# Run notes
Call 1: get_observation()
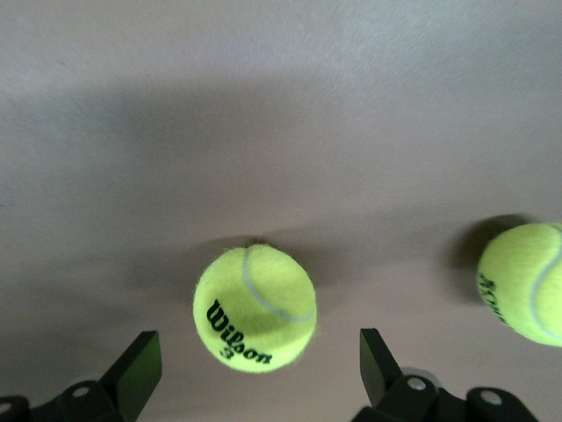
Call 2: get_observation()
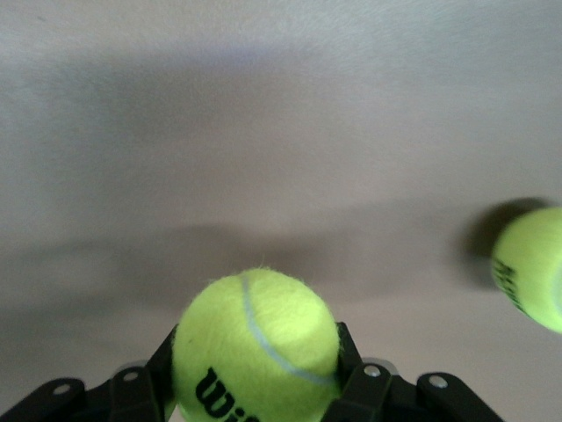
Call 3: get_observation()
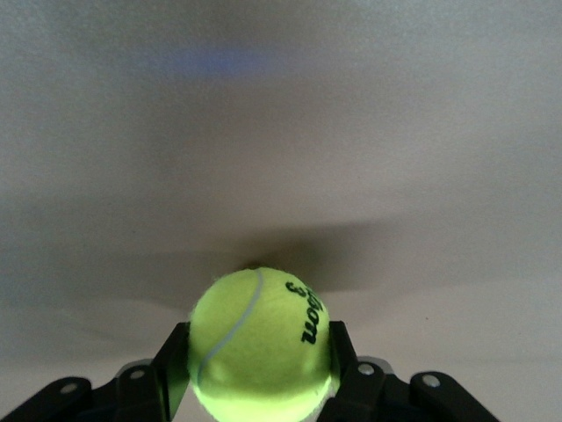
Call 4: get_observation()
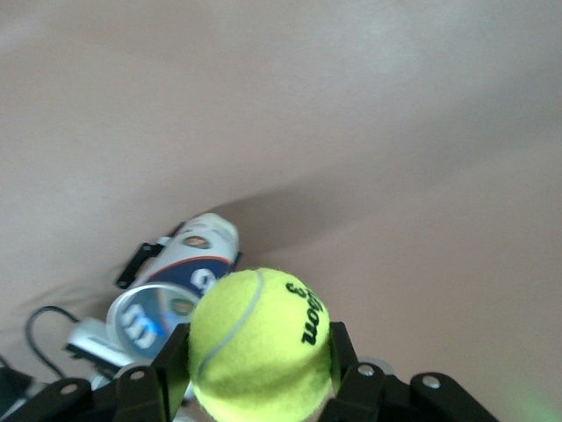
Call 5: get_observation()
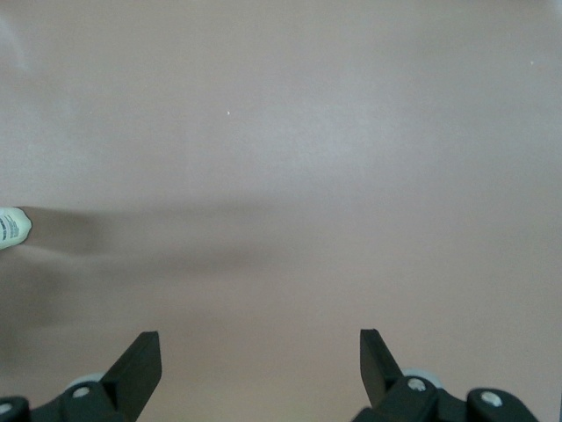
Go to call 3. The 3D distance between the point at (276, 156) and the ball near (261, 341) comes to 2.8 inches.
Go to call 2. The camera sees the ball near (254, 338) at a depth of 4.3 inches.
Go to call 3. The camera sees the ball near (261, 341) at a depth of 4.9 inches.
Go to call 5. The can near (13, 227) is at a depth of 22.7 inches.
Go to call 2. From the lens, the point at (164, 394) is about 4.8 inches away.
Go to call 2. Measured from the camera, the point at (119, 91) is 6.5 inches away.
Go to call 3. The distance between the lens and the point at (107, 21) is 4.3 inches.
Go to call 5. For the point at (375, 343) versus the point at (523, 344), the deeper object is the point at (523, 344).
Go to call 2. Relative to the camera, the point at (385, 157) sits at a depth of 7.3 inches.
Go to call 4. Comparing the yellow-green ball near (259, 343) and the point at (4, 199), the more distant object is the point at (4, 199).
